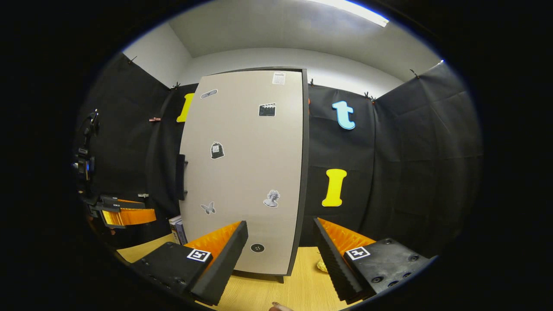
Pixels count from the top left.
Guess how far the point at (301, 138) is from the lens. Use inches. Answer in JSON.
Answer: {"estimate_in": 13.3}
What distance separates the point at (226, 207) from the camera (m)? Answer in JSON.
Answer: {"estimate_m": 0.328}
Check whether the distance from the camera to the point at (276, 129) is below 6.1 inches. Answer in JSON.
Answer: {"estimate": false}
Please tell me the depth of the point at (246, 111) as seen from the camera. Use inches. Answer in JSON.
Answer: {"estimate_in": 13.9}
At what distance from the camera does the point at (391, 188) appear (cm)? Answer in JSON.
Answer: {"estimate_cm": 66.1}
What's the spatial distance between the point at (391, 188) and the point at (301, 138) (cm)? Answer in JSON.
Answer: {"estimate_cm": 80.7}
